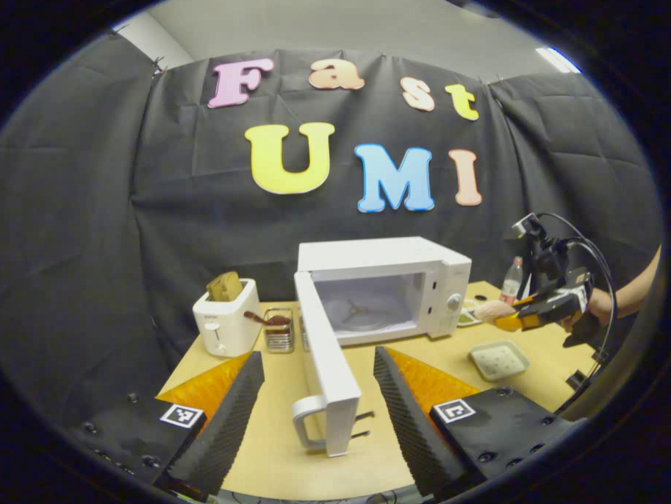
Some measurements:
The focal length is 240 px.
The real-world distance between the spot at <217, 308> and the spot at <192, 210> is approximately 47 centimeters.
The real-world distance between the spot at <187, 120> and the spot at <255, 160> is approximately 38 centimeters.
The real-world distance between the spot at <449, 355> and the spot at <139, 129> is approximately 143 centimeters.
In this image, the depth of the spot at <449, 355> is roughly 53 centimeters.
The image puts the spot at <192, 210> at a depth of 73 centimeters.
